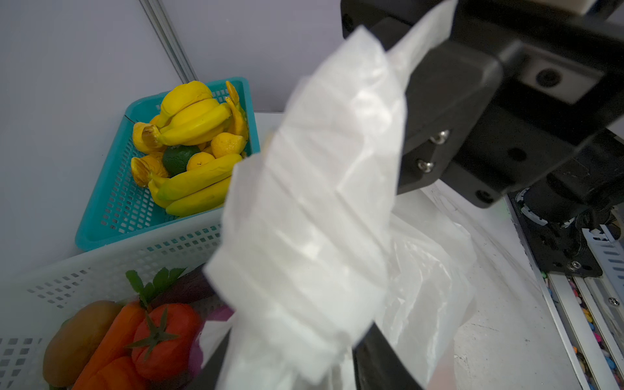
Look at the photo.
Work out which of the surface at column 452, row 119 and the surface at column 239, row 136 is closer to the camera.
surface at column 452, row 119
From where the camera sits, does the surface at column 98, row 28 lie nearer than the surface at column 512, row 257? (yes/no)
no
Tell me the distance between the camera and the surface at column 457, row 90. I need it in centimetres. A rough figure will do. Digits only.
6
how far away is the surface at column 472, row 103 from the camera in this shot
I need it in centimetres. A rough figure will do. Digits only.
7
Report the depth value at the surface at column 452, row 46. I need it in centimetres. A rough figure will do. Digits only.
7
